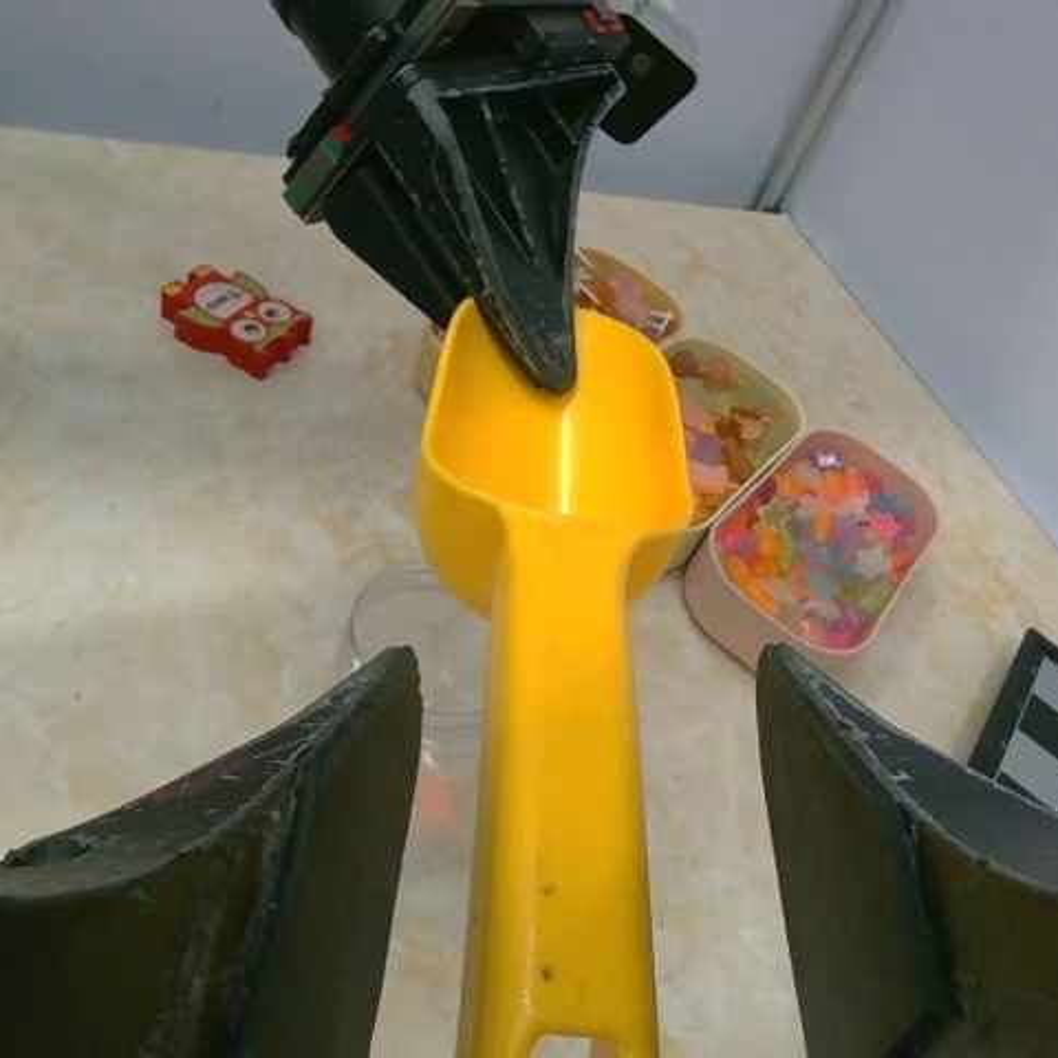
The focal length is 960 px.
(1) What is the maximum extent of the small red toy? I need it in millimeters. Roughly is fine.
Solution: 73 millimetres
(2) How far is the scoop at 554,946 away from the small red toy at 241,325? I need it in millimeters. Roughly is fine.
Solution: 469 millimetres
